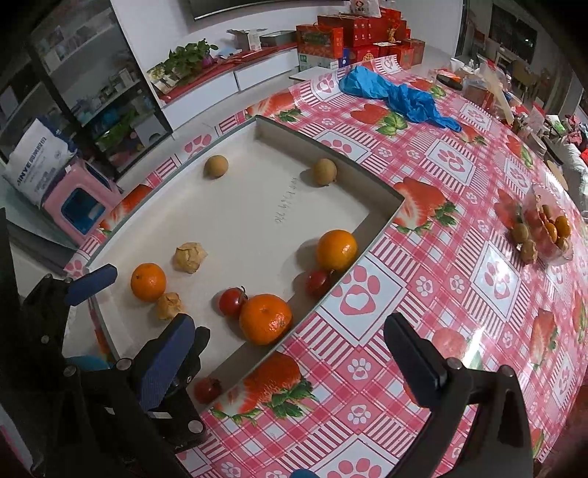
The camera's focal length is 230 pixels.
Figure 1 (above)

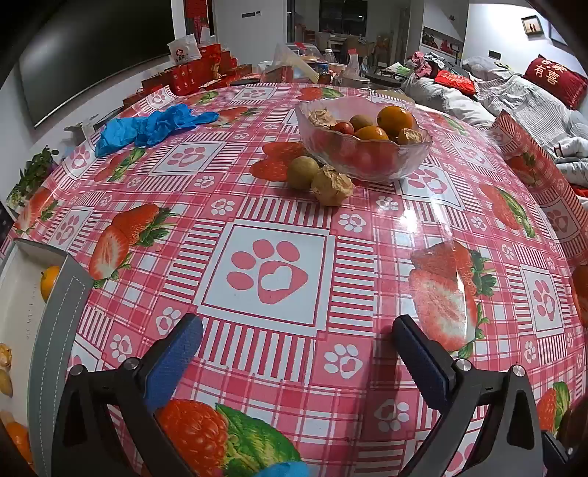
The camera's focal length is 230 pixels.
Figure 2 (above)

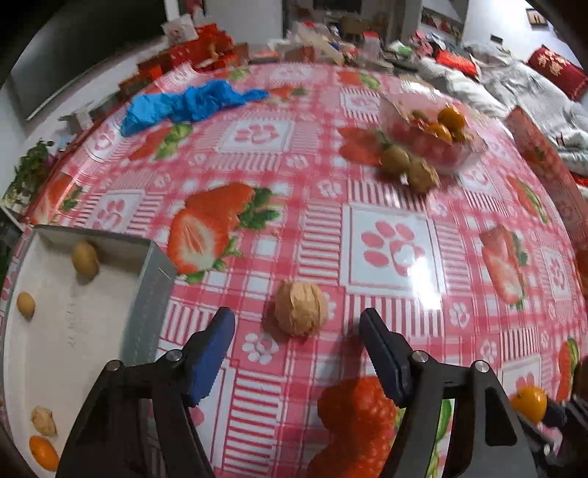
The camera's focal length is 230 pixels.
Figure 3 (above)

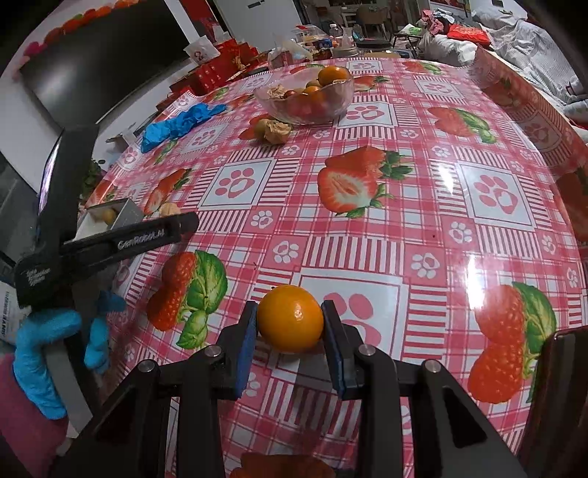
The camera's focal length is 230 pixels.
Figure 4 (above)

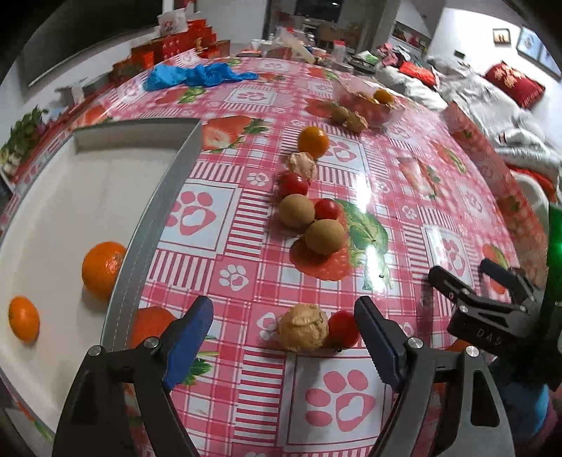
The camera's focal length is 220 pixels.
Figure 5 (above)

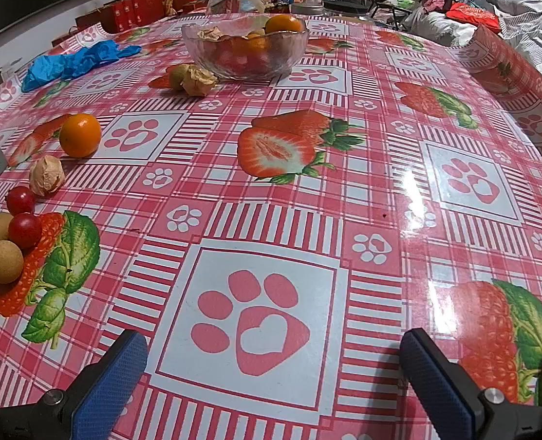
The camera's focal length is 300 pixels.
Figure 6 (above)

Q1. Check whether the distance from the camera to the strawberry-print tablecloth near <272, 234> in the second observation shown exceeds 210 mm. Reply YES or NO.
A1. NO.

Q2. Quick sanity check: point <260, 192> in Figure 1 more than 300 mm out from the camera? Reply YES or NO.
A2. NO.

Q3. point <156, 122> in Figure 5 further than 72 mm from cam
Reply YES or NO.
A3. YES.

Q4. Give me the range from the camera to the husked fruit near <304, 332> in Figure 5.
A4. 107 mm.

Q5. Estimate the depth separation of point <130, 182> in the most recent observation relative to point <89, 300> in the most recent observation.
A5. I'd say 53 mm.

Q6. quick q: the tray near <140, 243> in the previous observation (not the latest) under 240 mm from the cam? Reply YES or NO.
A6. YES.

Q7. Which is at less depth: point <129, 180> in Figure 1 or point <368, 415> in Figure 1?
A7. Point <368, 415> in Figure 1 sits closer.

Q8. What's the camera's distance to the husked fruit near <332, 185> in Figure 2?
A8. About 146 mm.

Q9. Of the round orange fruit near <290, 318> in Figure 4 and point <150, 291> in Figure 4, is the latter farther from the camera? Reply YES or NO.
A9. YES.

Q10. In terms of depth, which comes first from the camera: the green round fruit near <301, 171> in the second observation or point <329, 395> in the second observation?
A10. Going with point <329, 395> in the second observation.

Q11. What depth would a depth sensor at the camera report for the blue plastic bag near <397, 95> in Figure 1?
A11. Somewhere near 297 mm.

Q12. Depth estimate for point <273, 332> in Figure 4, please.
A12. I'd estimate 95 mm.

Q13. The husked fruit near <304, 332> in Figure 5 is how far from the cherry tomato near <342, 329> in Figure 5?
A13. I'd say 26 mm.

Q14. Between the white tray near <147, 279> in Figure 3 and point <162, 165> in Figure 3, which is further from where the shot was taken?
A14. The more distant is point <162, 165> in Figure 3.

